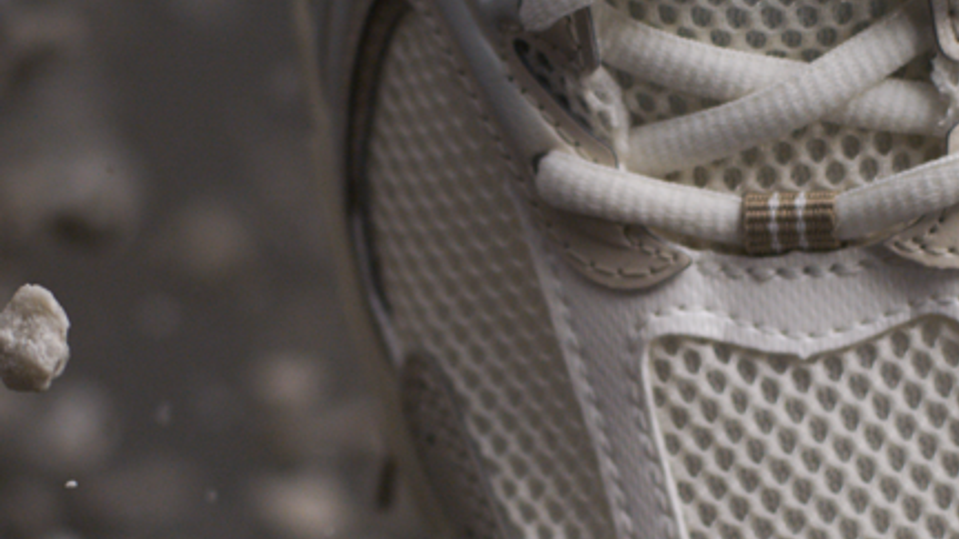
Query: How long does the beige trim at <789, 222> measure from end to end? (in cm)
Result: 1.2 cm.
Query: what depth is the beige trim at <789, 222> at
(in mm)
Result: 226 mm.
